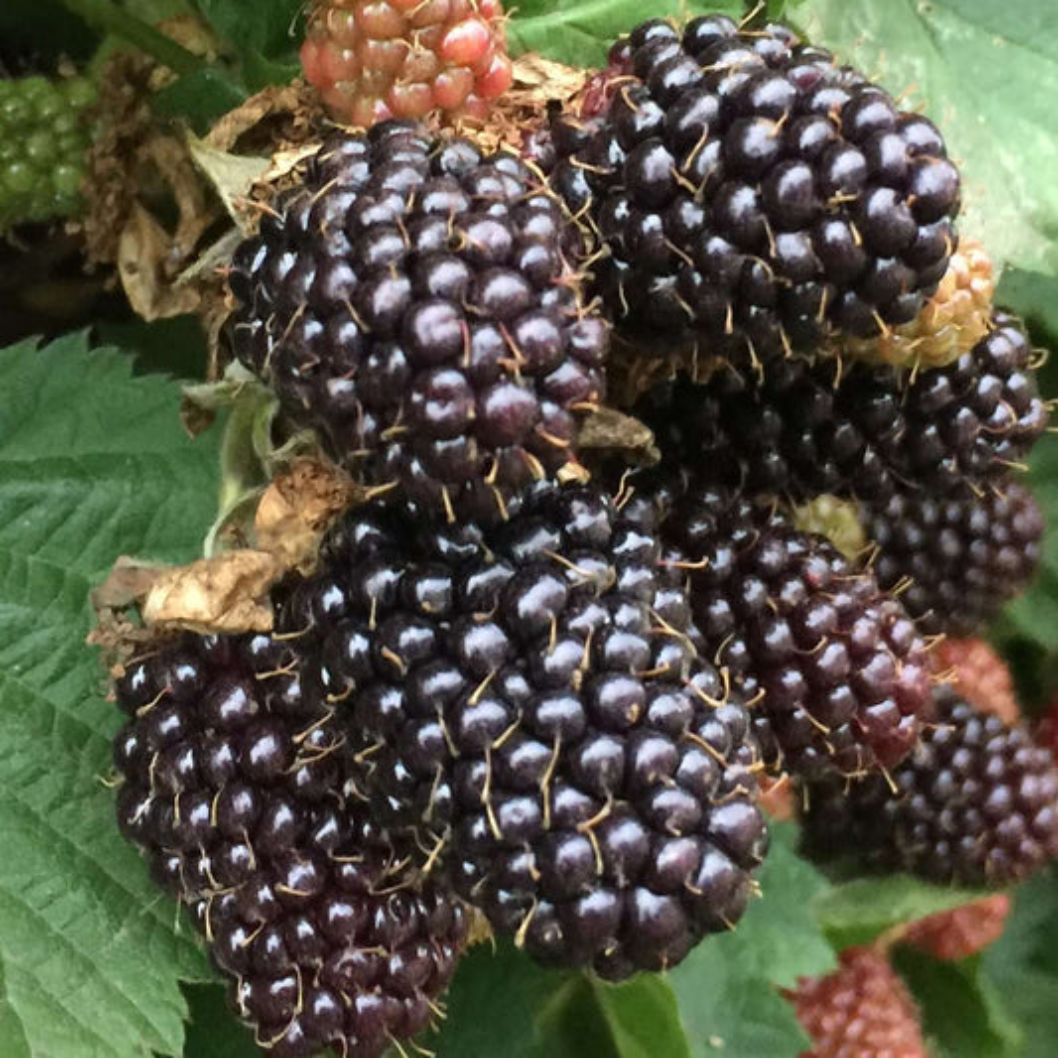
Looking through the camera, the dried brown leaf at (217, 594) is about 13.0 cm away.
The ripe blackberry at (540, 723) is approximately 2.0 cm in width.
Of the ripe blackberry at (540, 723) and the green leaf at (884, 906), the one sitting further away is the green leaf.
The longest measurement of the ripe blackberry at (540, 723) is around 2.9 cm.
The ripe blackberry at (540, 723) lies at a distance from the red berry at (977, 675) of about 7.4 cm.
